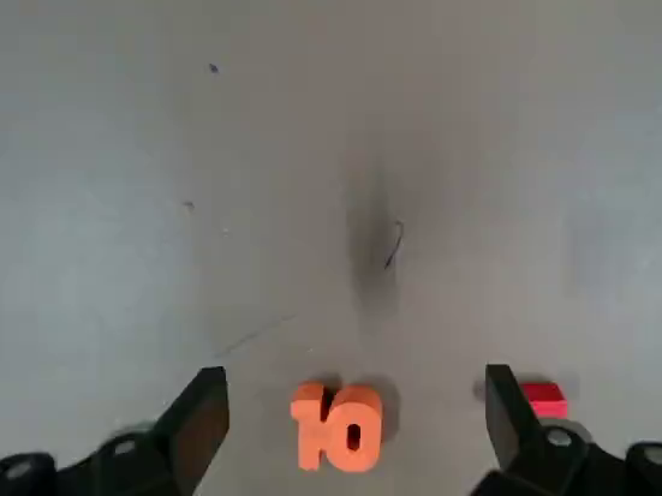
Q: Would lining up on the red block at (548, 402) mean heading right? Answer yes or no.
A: Yes
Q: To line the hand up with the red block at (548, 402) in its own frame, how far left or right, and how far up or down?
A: 7.8 cm right; 3.4 cm down
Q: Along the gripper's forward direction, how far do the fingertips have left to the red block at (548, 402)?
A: 4.0 cm
